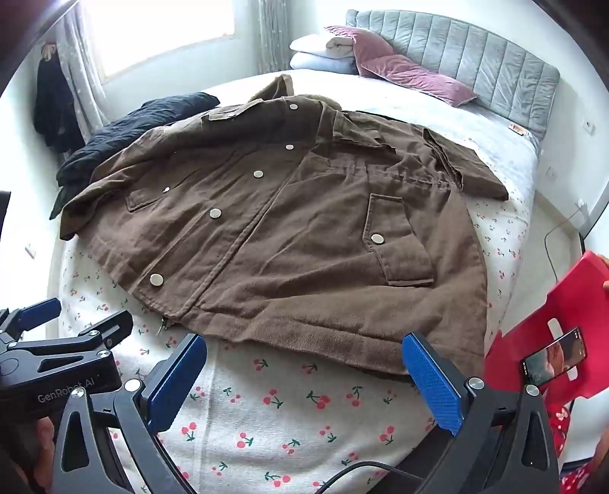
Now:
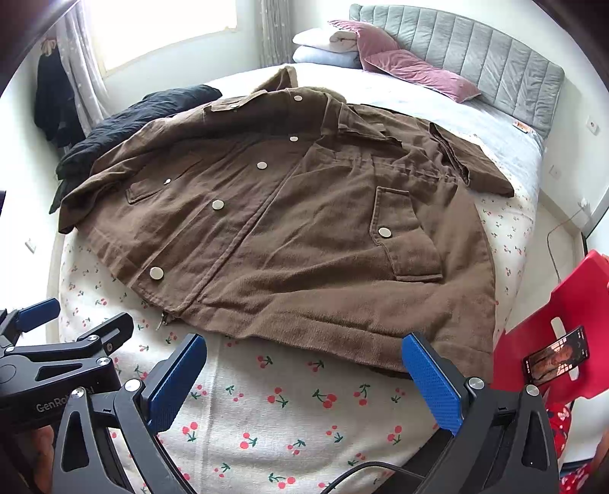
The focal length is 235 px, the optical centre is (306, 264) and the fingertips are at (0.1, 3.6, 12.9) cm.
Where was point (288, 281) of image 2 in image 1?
[282, 287]
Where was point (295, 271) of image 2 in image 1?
[290, 278]
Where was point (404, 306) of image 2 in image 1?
[395, 310]
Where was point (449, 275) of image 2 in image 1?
[440, 279]
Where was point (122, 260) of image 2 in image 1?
[123, 267]
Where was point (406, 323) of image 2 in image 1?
[396, 326]
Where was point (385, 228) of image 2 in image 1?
[378, 234]
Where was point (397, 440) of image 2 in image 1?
[390, 440]
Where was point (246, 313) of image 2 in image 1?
[242, 318]
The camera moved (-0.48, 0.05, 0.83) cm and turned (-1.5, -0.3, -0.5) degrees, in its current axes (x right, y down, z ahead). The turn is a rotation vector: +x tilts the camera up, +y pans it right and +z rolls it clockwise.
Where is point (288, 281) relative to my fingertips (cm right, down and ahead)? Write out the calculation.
Match in image 1: (282, 287)
Lens distortion: small
With the camera's turn undone = (282, 287) rotated by (1.5, 0.3, 0.5) degrees = (283, 281)
Shift in x = 283 - 288 = -5 px, too small to triangulate
Depth by eye: about 20.5 cm
Right of the camera = (x - centre x) * depth / focal length = (288 - 306) * 20.5 / 235 = -1.6 cm
Down from the camera = (y - centre y) * depth / focal length = (281 - 264) * 20.5 / 235 = 1.5 cm
Offset = (right, down, depth) - fingertips = (-1.6, 1.5, 20.5) - (0.1, 3.6, 12.9) = (-1.7, -2.1, 7.6) cm
If I closed now, would that point be between the fingertips? no
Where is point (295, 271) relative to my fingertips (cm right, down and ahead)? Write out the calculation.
Match in image 1: (290, 278)
Lens distortion: small
With the camera's turn undone = (290, 278) rotated by (1.5, 0.3, 0.5) degrees = (291, 272)
Shift in x = 291 - 295 = -4 px, too small to triangulate
Depth by eye: about 20.9 cm
Right of the camera = (x - centre x) * depth / focal length = (295 - 306) * 20.9 / 235 = -1.0 cm
Down from the camera = (y - centre y) * depth / focal length = (271 - 264) * 20.9 / 235 = 0.6 cm
Offset = (right, down, depth) - fingertips = (-1.0, 0.6, 20.9) - (0.1, 3.6, 12.9) = (-1.1, -3.0, 8.0) cm
If I closed now, would that point be between the fingertips? no
